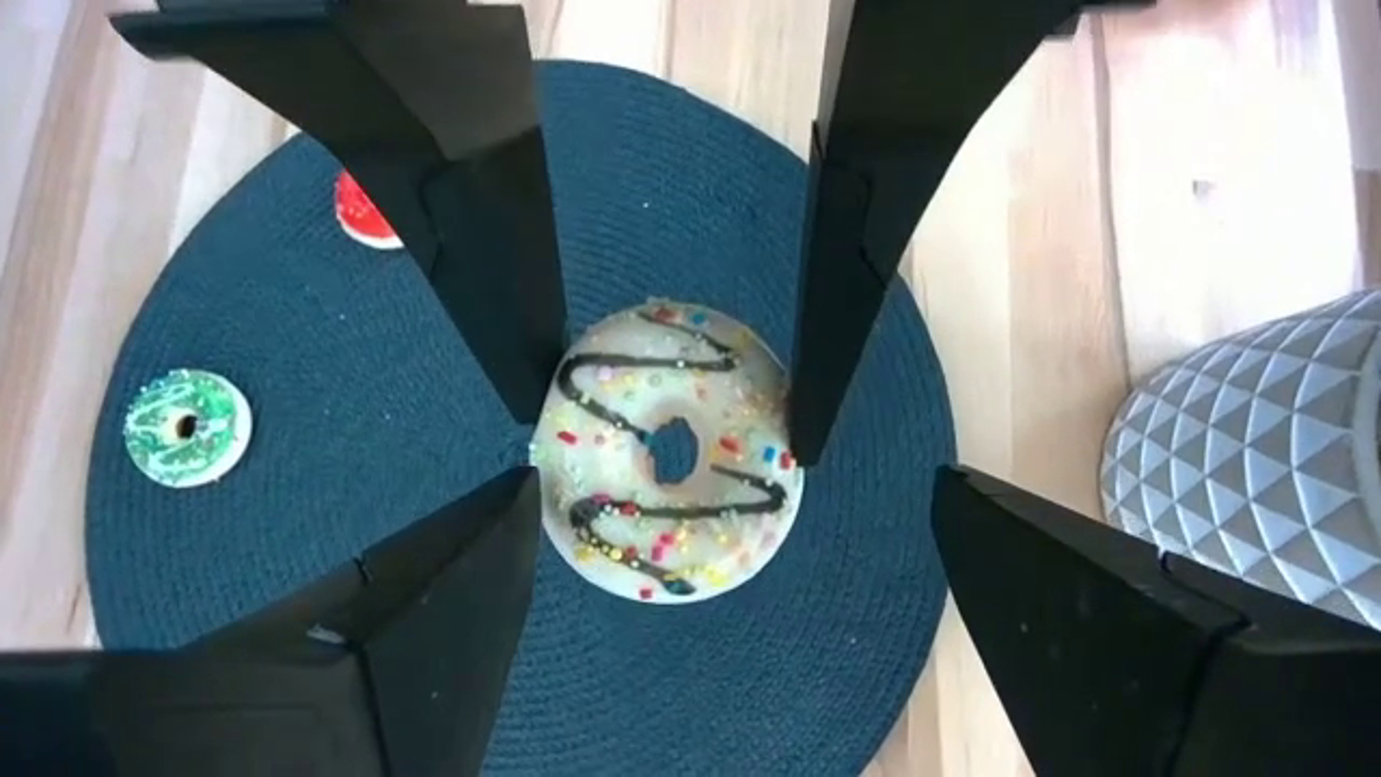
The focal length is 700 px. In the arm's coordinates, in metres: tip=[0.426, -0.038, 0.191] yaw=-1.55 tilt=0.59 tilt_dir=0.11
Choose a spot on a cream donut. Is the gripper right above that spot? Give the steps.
Cream donut: at (670, 542)
Spot straight below the gripper: (753, 505)
Gap right in the picture ≈ -0.013 m
Gap up in the picture ≈ -0.006 m
Picture right, in the arm's axes = (cos(yaw), sin(yaw)) = (cos(-1.55), sin(-1.55)) = (0.021, -1.000)
Picture up, in the arm's axes = (-sin(yaw), cos(yaw)) = (1.000, 0.021)
Move = gap right · picture right + gap up · picture up = -0.013 · (0.021, -1.000) + (-0.006) · (1.000, 0.021) = (-0.006, 0.013) m
New position = tip + move = (0.426, -0.038) + (-0.006, 0.013) = (0.420, -0.025) m
Distance to move = √((-0.006)² + 0.013²) = 0.014 m
Lined up (within 0.02 m)? 0.014 < 0.02, so yes
